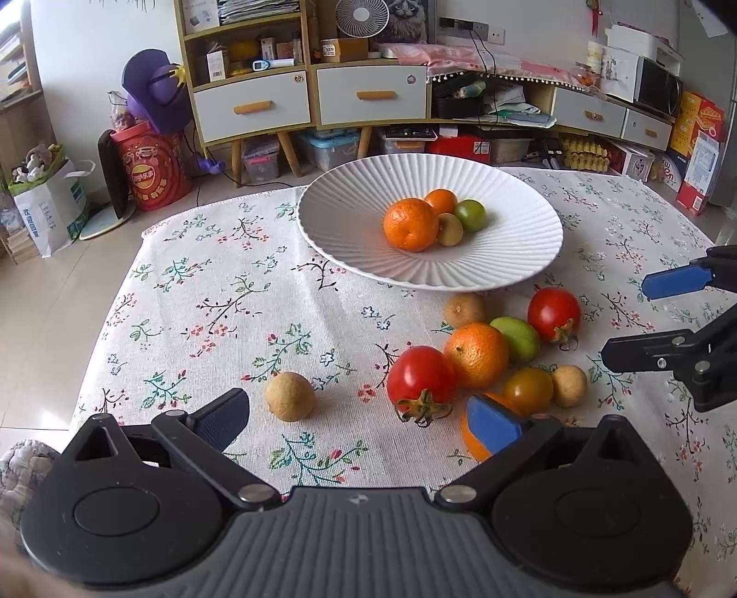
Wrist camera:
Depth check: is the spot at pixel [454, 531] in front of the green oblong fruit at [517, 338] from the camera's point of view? yes
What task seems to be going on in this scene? Sorting or moving fruit onto a plate
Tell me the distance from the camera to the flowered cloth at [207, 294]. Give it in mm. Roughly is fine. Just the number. 251
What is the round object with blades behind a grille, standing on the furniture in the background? A small fan
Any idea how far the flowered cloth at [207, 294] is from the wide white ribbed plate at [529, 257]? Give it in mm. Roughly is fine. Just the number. 239
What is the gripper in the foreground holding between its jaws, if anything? Nothing; its jaws are open
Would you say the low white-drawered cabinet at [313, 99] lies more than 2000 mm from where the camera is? no
